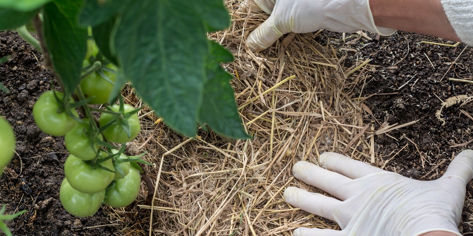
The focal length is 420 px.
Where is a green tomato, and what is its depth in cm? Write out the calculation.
Pixel: (88, 175)
Edges: (64, 170), (112, 180)
Size in pixels = sqrt((112 - 64)^2 + (180 - 170)^2) = 49 px
True size: about 5.0 cm
Depth = focal length * true size / size in pixels = 420 * 5.0 / 49 = 42.9 cm
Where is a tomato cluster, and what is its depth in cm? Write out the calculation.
Pixel: (89, 139)
Edges: (89, 44), (99, 207)
Size in pixels = sqrt((99 - 89)^2 + (207 - 44)^2) = 163 px
True size: about 16.3 cm
Depth = focal length * true size / size in pixels = 420 * 16.3 / 163 = 42.0 cm
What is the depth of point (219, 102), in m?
0.321
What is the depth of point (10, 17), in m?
0.283
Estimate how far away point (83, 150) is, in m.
0.389
